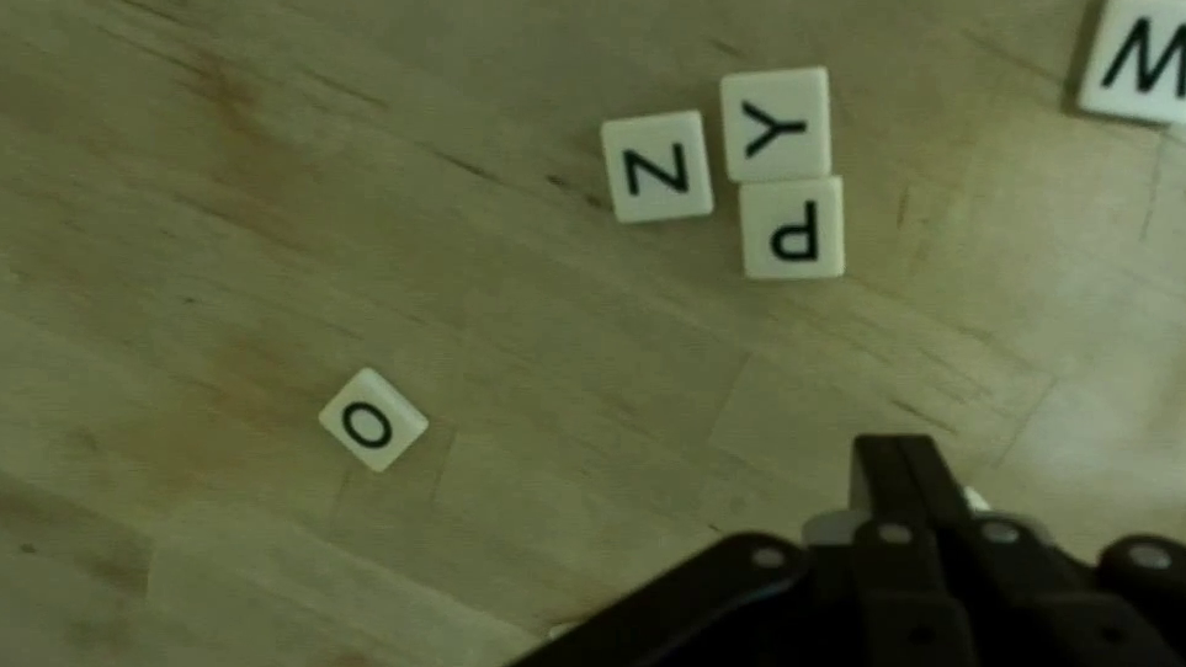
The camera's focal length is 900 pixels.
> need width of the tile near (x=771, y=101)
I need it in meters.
0.019 m
